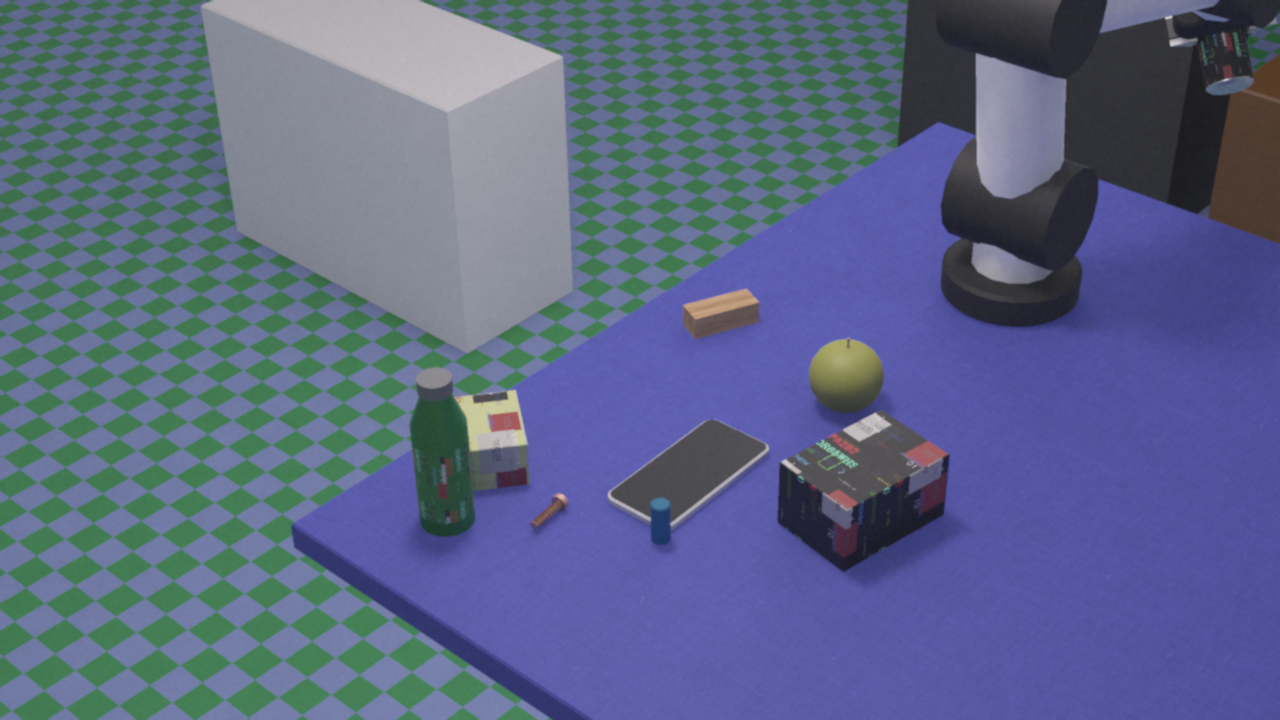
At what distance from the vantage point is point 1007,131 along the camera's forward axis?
173.3 cm

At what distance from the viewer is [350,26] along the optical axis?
3259 millimetres

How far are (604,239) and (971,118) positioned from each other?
0.79 meters

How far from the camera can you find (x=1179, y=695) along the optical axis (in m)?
1.42

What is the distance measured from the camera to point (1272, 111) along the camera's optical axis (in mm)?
2964

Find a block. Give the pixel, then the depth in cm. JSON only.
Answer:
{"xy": [720, 313], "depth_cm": 182.8}

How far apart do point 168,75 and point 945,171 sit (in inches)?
101.65

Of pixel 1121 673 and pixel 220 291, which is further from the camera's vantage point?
pixel 220 291

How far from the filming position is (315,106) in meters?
3.24

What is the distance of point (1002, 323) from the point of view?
1.84 metres

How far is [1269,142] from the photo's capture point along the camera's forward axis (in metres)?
2.99

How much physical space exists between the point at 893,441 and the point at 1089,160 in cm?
213.0

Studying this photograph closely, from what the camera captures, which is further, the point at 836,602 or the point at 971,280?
the point at 971,280

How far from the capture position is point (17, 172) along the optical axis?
3.84m

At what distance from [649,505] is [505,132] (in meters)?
1.61

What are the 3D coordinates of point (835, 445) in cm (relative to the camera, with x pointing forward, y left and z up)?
(157.4, -16.7, -7.3)

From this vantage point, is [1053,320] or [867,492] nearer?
[867,492]

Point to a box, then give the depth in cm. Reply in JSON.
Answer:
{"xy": [862, 489], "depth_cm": 152.4}

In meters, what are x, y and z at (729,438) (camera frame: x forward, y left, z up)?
(1.683, -0.082, -0.072)
